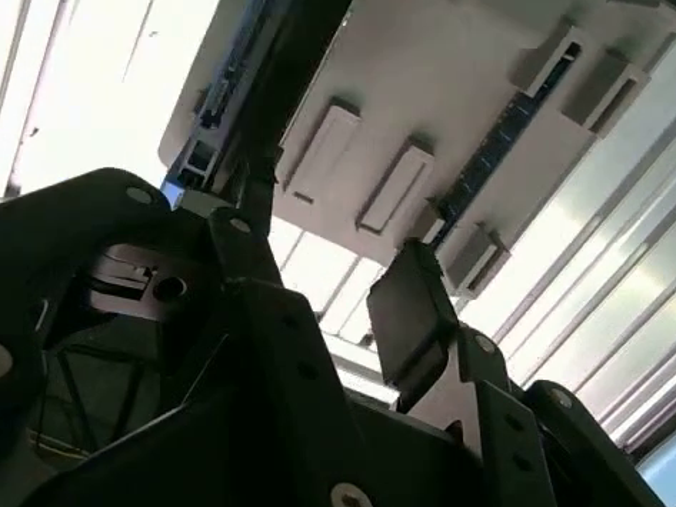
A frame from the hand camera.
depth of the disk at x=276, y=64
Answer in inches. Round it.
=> Looks like 6 in.
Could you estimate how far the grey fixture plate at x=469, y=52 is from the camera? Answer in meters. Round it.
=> Depth: 0.29 m.
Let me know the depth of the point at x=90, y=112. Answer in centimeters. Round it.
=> 30 cm, roughly.
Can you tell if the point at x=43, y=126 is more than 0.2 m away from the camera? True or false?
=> true
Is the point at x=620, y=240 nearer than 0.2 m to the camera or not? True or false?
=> false
